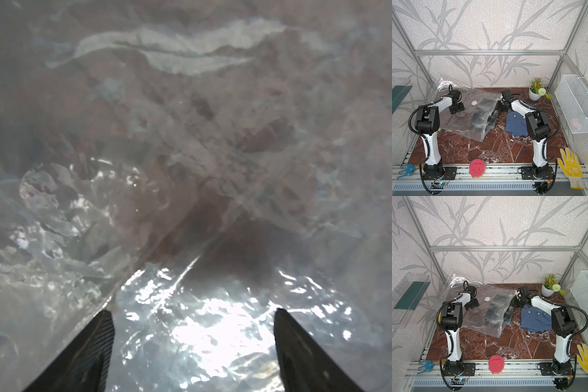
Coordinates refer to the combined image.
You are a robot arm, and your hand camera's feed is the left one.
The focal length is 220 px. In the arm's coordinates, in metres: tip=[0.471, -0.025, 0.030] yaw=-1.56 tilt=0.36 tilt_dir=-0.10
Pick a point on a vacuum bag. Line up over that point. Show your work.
Vacuum bag: pixel (220, 328)
Where the gripper would land: (193, 304)
Error right in the picture ~ 0.013 m
Error up in the picture ~ -0.013 m
Picture right, in the arm's axes = (cos(yaw), sin(yaw)) = (cos(-1.56), sin(-1.56)) = (0.011, -1.000)
Picture up, in the arm's axes = (-sin(yaw), cos(yaw)) = (1.000, 0.011)
Move = error right * picture right + error up * picture up = 0.013 * (0.011, -1.000) + (-0.013) * (1.000, 0.011) = (-0.013, -0.013) m
Target = tip + move = (0.471, -0.025) + (-0.013, -0.013) = (0.458, -0.038) m
Length of the move = sqrt((-0.013)**2 + (-0.013)**2) = 0.018 m
Already lined up (within 0.02 m)? 0.018 < 0.02, so yes
